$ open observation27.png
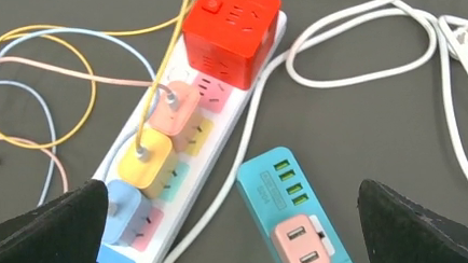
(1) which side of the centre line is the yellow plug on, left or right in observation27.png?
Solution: left
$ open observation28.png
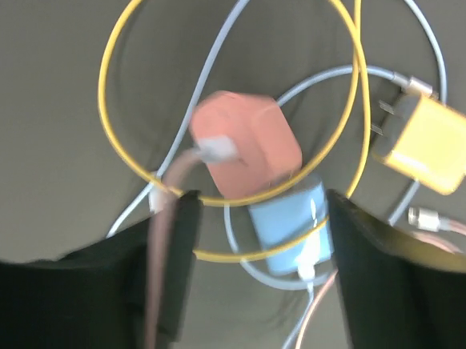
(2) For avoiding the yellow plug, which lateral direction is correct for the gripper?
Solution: left
